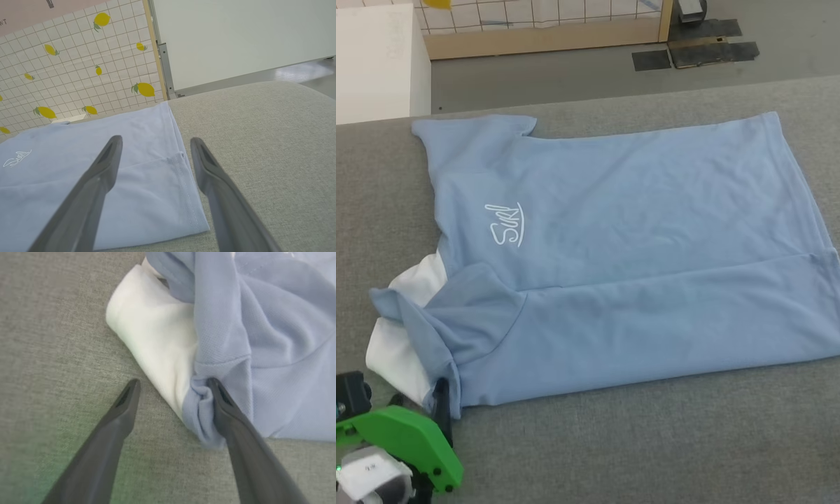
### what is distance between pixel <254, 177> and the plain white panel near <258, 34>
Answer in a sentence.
From pixel <254, 177> to the plain white panel near <258, 34> it is 104.0 centimetres.

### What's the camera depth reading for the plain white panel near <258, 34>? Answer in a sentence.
The camera sees the plain white panel near <258, 34> at a depth of 99.6 centimetres.

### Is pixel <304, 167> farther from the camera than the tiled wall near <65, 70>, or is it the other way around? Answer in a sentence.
Of pixel <304, 167> and the tiled wall near <65, 70>, the more remote from the camera is the tiled wall near <65, 70>.

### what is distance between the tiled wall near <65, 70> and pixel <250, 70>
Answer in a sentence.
Taking depth into account, the tiled wall near <65, 70> and pixel <250, 70> are 106.5 centimetres apart.

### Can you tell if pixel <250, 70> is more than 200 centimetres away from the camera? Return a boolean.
False

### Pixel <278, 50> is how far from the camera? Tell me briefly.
Along the camera's viewing axis, pixel <278, 50> is 106.2 centimetres out.

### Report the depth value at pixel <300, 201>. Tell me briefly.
The distance from the camera to pixel <300, 201> is 19.2 centimetres.

